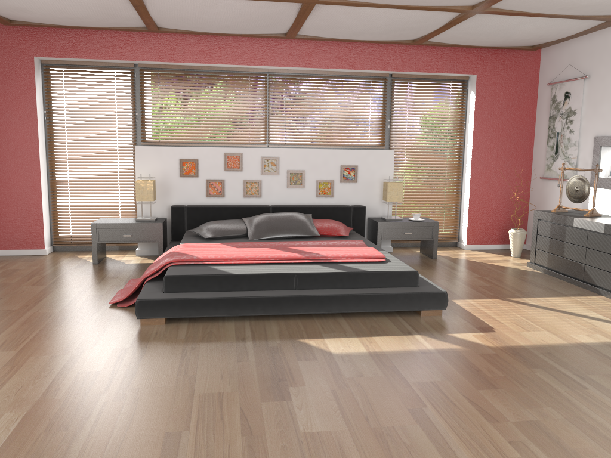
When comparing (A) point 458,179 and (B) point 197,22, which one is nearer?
(B) point 197,22

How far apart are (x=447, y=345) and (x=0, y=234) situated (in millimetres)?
4884

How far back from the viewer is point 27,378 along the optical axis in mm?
2711

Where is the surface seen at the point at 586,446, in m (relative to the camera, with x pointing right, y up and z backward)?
(1.15, -0.89, -2.16)

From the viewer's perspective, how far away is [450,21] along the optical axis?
4.82 m

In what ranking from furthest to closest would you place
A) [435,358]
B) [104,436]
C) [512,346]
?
[512,346] → [435,358] → [104,436]

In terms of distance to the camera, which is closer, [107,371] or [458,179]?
[107,371]

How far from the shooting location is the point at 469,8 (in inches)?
173

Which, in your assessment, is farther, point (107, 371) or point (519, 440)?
point (107, 371)

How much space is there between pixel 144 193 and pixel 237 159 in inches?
42.0

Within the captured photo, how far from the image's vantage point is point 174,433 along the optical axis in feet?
7.24

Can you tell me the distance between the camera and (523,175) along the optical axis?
6515 mm

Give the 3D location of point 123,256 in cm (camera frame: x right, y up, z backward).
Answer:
(-199, -30, -579)

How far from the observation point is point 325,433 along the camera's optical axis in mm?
2231

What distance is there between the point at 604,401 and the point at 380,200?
3849 mm

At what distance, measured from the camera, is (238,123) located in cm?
610

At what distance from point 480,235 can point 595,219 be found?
1861mm

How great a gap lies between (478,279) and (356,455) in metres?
3.27

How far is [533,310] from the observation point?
404 centimetres

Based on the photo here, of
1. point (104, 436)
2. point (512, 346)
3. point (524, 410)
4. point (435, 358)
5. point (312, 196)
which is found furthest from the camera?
point (312, 196)

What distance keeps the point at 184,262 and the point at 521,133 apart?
453cm

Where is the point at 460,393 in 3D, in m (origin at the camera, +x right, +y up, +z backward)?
(0.77, -0.82, -2.62)

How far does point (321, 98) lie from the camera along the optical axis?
6.20m
